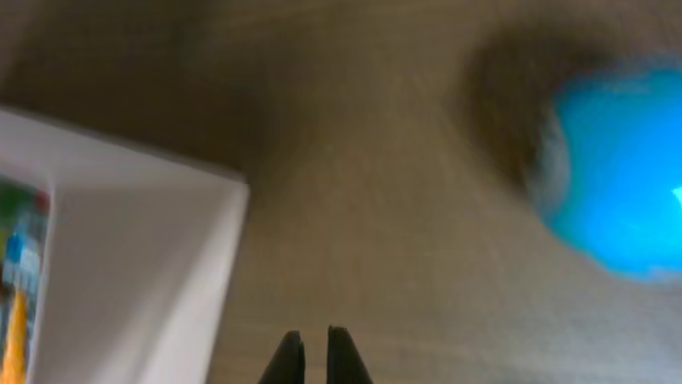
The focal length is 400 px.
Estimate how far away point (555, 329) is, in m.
0.154
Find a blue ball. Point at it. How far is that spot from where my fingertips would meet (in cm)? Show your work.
Where the fingertips would meet: at (303, 352), depth ≈ 9.5 cm
Blue ball: at (615, 173), depth ≈ 10.1 cm
Ahead = object depth − fingertip depth = 10.1 − 9.5 = 0.6 cm
Right of the fingertips ≈ 8.0 cm
Down from the fingertips ≈ -4.3 cm
Straight-line distance = √(ahead² + right² + down²) = √(0.6² + 8.0² + (-4.3)²) = 9.1 cm
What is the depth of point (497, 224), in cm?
15.9
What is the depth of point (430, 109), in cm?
16.4
